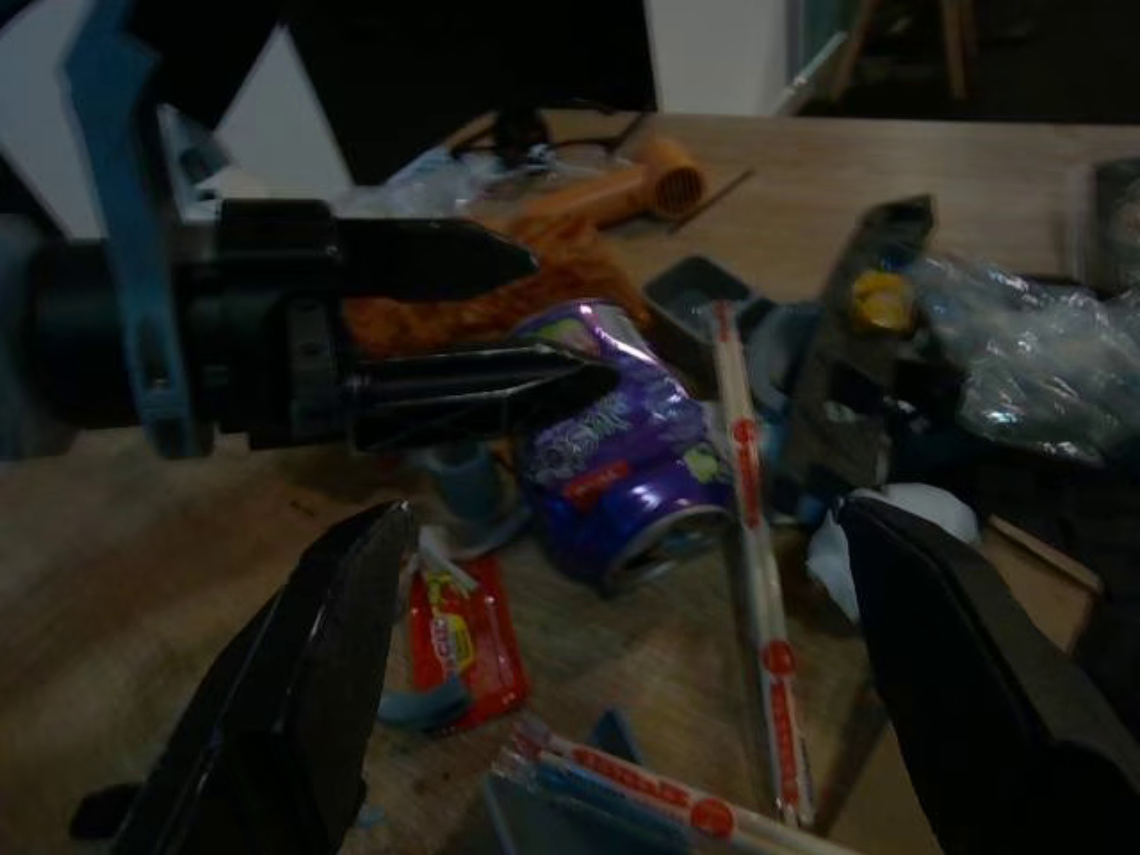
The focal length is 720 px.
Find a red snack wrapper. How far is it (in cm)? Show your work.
Position in the image: (460, 633)
Edge pixels: (412, 654), (512, 630)
Size in the image = √((512 − 412)² + (654 − 630)²) = 103 px
Real size ≈ 3.7 cm
Distance from the camera = focal length × real size / size in the image = 720 × 3.7 / 103 = 25.9 cm
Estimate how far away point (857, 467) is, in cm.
23.3
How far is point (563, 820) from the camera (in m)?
0.20
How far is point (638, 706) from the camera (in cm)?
23.1
